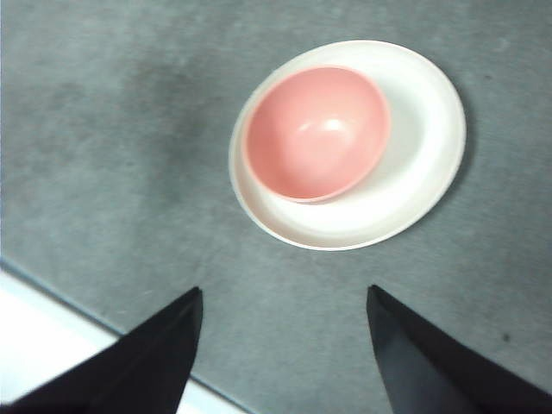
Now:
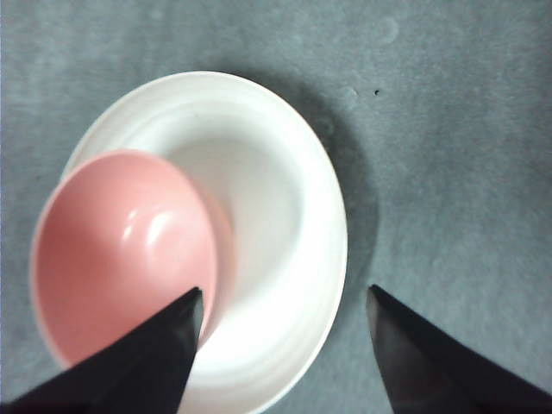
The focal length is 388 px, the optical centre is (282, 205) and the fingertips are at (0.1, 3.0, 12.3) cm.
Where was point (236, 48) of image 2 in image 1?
[392, 38]
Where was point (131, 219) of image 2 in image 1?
[306, 123]
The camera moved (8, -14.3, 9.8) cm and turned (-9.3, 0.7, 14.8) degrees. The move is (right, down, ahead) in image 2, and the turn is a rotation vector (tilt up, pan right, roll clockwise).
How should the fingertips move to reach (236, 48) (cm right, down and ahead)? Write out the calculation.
Same point in image 1: (392, 38)
Lens distortion: small
Without the rotation = (392, 38) rotated by (9.3, -0.7, -14.8) degrees = (338, -67)
Shift in y = -67 − 48 = -115 px
Pixels from centre = -67 − 205 = -272 px
Depth = (focal length × move down − pixels from centre × move ahead) ÷ shift = (388 × (-14.3) − (-272) × 9.8) ÷ (-115) = (-5548.4 − (-2665.6)) ÷ (-115) = -2882.8 ÷ (-115) = 25.1 cm
Right of the camera = (x − centre x) × depth ÷ focal length = (236 − 282) × 25.1 ÷ 388 = -3.0 cm
Down from the camera = (y − centre y) × depth ÷ focal length = (48 − 205) × 25.1 ÷ 388 = -10.2 cm
From the fingertips = (right, down, depth) − fingertips = (-3.0, -10.2, 25.1) − (0.1, 3.0, 12.3) = (-3.1, -13.2, 12.8) cm
Between the fingers? no
